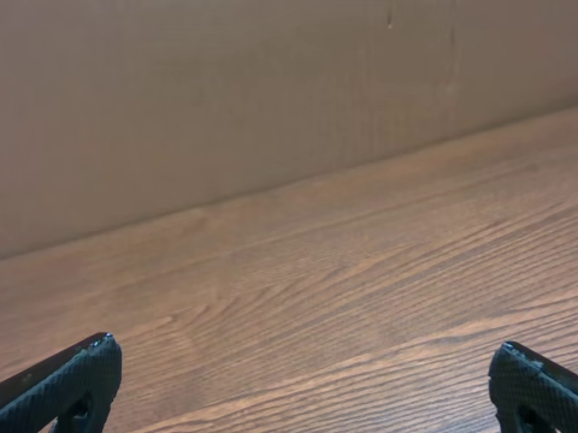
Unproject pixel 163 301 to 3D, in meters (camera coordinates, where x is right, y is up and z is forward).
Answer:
(-0.135, -0.092, 0.429)

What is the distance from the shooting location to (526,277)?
33.5 cm

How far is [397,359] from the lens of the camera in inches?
11.59

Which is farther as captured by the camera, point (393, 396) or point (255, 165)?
point (255, 165)

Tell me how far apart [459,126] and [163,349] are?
554mm

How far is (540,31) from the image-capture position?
0.58 metres

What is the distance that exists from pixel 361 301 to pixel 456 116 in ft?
1.36

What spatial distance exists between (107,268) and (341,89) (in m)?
0.41

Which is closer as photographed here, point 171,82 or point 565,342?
point 565,342

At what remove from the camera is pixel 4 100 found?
1.669 feet

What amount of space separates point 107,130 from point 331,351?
430 mm

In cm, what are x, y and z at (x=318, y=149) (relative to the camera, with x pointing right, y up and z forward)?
(4.7, 10.5, 61.3)

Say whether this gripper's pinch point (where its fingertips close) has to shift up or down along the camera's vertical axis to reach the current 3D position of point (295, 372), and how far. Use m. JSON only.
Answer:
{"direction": "down", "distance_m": 0.088}

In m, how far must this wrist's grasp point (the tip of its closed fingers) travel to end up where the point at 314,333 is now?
0.25

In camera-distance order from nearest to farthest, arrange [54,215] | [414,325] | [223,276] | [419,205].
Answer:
[414,325], [223,276], [419,205], [54,215]

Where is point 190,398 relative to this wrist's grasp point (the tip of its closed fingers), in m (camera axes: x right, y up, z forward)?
(-0.080, -0.108, 0.213)

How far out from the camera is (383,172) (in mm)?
594

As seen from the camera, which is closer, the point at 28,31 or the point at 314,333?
the point at 314,333

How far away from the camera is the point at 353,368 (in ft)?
0.97

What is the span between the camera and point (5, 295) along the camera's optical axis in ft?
1.70

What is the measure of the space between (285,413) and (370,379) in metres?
0.07

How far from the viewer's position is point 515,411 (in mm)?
82

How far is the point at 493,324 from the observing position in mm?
301

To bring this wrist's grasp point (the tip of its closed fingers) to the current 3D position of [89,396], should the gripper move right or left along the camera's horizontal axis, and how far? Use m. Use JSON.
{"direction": "left", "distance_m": 0.046}

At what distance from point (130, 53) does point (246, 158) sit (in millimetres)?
204

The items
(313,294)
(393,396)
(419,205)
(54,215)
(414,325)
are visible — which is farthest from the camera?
(54,215)

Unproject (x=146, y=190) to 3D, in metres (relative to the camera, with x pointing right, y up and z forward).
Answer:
(-0.214, 0.039, 0.600)
